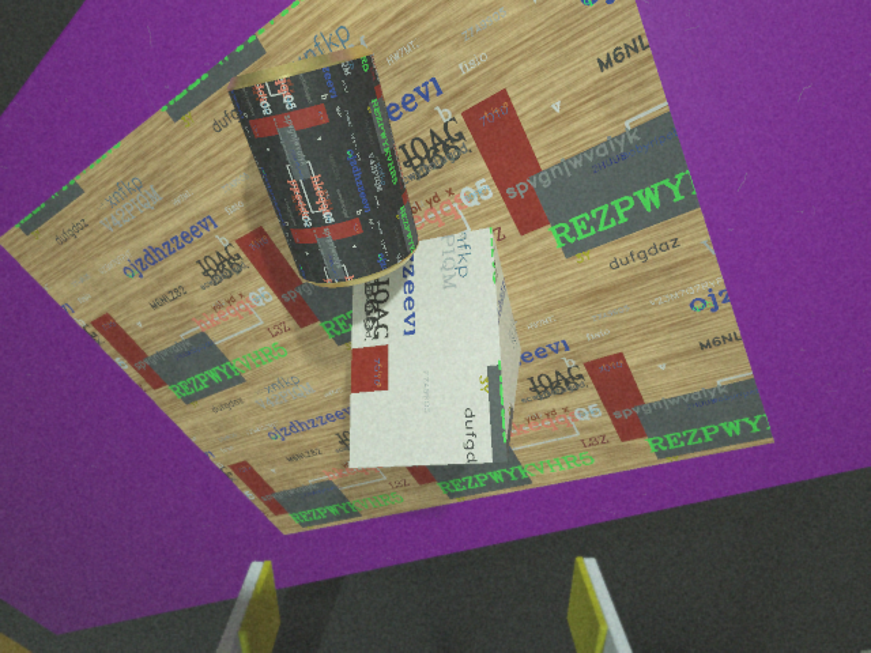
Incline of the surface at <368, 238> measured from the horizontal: 37 degrees
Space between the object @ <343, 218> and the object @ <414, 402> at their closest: 0.9 centimetres
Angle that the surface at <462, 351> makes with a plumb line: 42 degrees
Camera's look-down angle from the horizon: 55 degrees
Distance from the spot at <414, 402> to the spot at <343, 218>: 11.6 centimetres
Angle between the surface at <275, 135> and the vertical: 83 degrees
